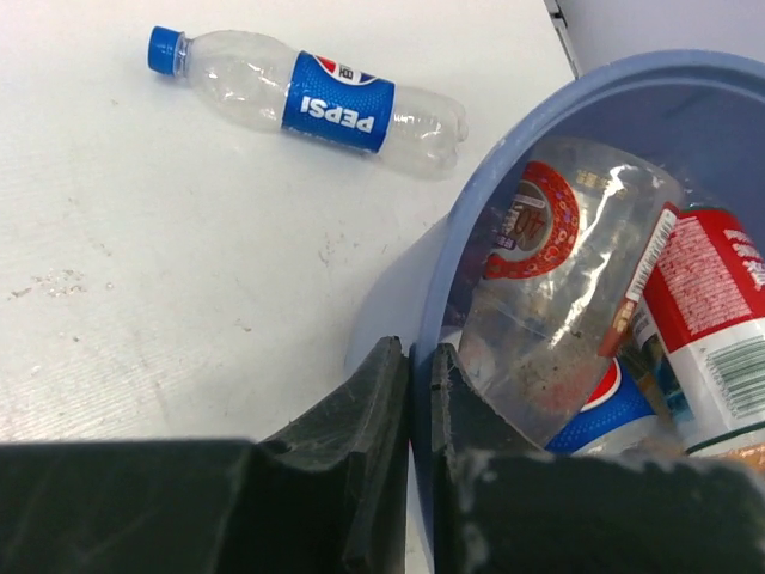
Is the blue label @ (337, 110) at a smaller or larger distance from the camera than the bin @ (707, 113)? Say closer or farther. Farther.
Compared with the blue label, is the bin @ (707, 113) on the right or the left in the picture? Right.
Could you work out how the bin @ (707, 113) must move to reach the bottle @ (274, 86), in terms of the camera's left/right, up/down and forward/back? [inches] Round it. Left: 9 inches / up: 3 inches / forward: 6 inches.
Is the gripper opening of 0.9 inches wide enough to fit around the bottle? No.
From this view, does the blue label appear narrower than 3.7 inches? Yes.
